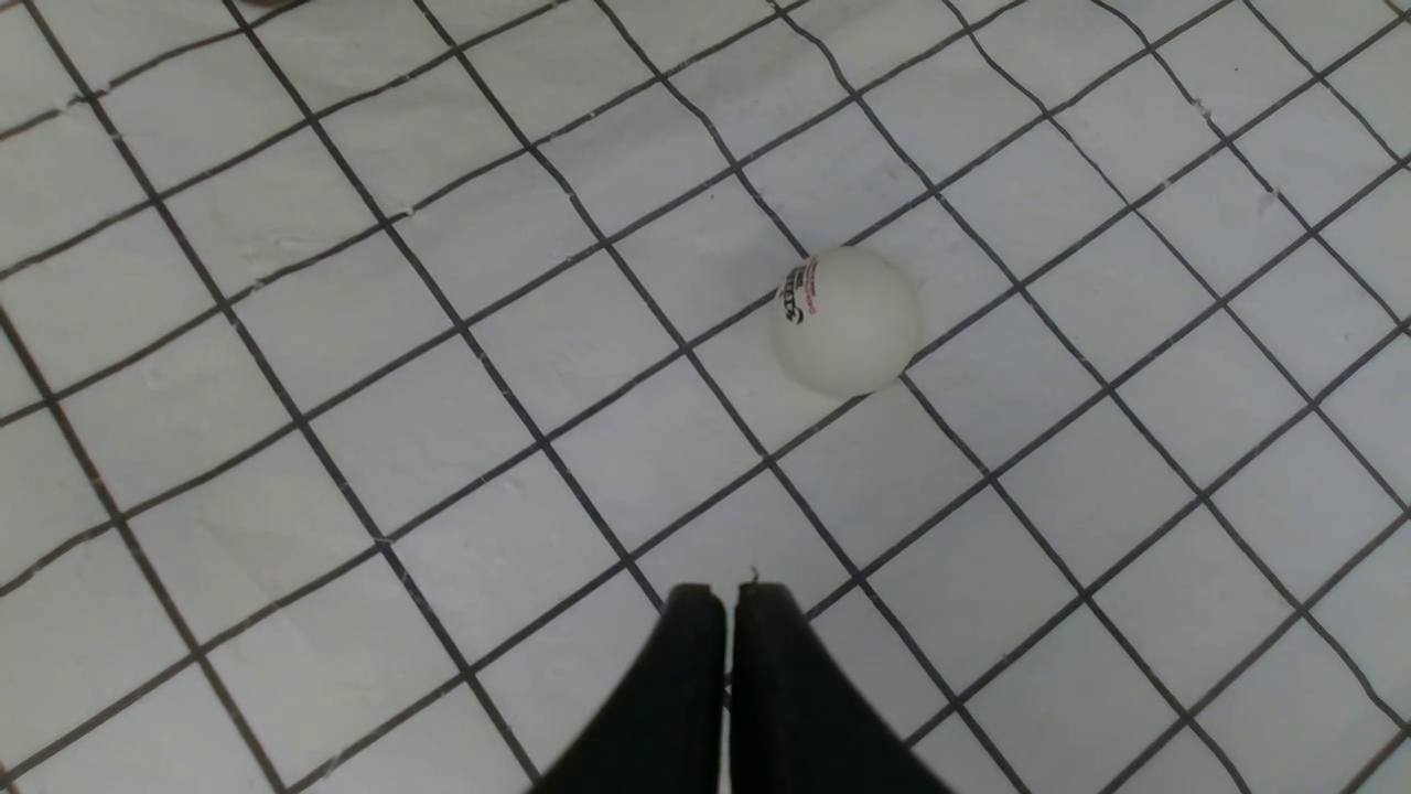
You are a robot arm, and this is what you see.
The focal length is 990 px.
i need the depth for the white table tennis ball 9.9 in from the camera.
Teleop here, how wide is the white table tennis ball so I can set the jaws? I'd say 1.5 in.
